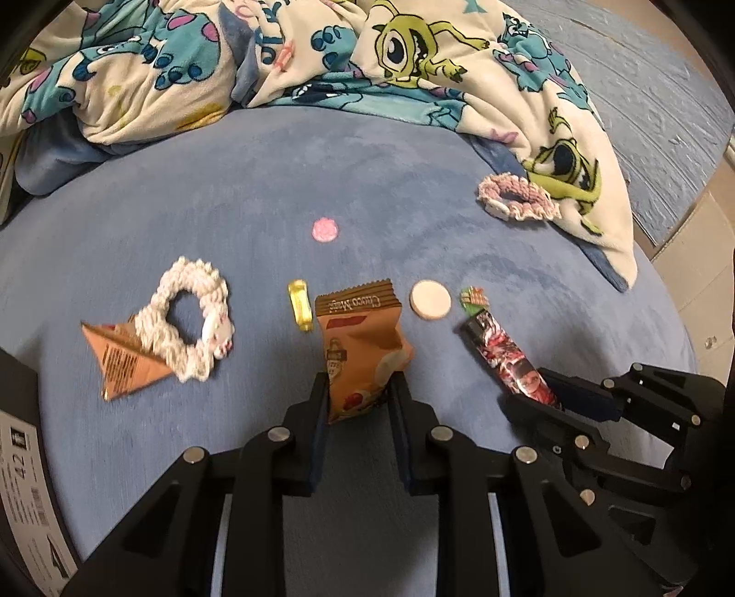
Give me the depth of the spot at pixel (376,422). No need to be exact.
Answer:
13 centimeters
Depth of the blue cushion near (368,193) from the viewer? No need to be exact.
Answer:
21 centimeters
Which has the larger distance to the camera, the spot at pixel (223,430) or the beige disc near (431,300)?
Answer:
The beige disc near (431,300)
